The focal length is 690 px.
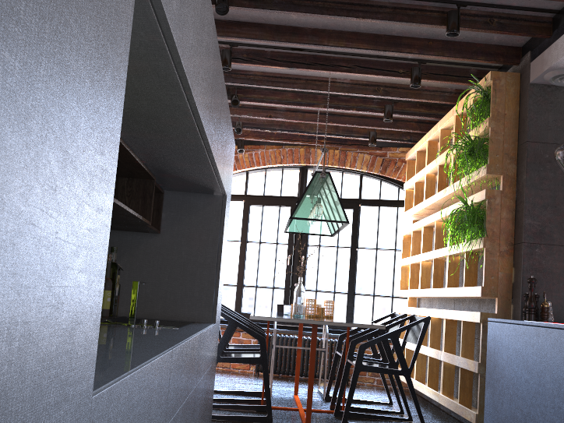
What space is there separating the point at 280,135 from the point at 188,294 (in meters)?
4.18

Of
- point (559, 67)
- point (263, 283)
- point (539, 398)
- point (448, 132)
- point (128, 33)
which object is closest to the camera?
point (128, 33)

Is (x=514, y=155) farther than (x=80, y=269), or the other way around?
(x=514, y=155)

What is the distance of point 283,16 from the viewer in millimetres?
4626

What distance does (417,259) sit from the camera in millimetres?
6523

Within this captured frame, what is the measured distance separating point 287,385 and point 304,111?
9.04ft

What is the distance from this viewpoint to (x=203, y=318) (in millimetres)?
3834

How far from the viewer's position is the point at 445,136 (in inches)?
241

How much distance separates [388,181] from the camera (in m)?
7.76

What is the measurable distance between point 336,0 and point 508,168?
162cm

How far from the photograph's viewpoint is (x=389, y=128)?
683 centimetres

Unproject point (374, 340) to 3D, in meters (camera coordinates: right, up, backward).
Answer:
(0.65, -0.91, -4.86)

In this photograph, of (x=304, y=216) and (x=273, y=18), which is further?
(x=304, y=216)

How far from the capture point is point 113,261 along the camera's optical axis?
3.69m

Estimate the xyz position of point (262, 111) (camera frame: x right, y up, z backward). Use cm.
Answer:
(-19, 99, -680)

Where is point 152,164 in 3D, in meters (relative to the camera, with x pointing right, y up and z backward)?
(-0.59, 0.21, -3.13)

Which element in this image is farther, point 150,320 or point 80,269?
point 150,320

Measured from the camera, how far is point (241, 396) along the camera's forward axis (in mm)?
5935

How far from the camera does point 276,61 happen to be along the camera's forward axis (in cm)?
526

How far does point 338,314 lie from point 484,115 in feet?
133

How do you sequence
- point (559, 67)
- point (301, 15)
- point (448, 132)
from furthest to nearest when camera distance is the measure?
1. point (448, 132)
2. point (301, 15)
3. point (559, 67)

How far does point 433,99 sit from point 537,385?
2922 mm

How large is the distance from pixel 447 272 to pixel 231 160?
7.44 ft
